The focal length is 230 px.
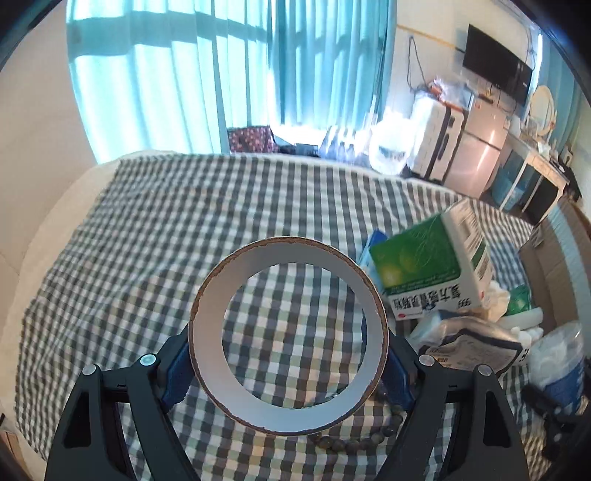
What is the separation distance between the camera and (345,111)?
61.94 inches

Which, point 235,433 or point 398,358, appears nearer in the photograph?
point 398,358

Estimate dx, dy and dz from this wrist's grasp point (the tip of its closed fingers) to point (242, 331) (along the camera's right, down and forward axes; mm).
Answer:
(-41, 38, 75)

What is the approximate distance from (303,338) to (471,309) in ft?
0.484

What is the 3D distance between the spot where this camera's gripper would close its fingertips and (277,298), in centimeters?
9.5

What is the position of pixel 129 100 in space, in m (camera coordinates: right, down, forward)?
(-0.499, -0.492, 0.472)

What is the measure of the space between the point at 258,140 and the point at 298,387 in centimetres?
151.5

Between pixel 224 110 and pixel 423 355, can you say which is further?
pixel 224 110

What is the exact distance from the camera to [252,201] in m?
0.304

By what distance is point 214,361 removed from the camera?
0.091m

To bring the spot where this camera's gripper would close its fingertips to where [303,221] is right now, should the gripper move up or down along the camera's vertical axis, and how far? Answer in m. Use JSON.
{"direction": "up", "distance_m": 0.076}

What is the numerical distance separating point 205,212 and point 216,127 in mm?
1026

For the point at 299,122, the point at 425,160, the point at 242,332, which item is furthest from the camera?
the point at 299,122

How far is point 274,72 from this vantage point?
1.392 metres

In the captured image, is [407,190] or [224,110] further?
[224,110]

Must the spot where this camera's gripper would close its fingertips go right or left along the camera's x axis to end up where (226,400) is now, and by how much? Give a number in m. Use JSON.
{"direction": "left", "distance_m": 0.024}

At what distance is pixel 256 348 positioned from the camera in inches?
7.73

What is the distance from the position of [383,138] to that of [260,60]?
105.7 centimetres

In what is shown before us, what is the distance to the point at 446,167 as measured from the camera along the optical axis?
1.252 metres

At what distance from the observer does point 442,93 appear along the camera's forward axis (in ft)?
3.051

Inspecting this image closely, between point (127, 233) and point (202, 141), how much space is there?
0.831m

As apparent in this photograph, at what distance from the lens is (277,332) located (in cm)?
20.5

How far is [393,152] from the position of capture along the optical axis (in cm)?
131.5

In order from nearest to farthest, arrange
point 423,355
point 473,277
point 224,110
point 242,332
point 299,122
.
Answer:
1. point 423,355
2. point 473,277
3. point 242,332
4. point 224,110
5. point 299,122

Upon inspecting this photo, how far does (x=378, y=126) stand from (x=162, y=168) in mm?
1459

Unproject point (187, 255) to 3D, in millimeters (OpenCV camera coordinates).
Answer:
(-118, 1, 257)

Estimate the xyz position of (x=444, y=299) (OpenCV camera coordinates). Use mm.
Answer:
(120, 35, 141)
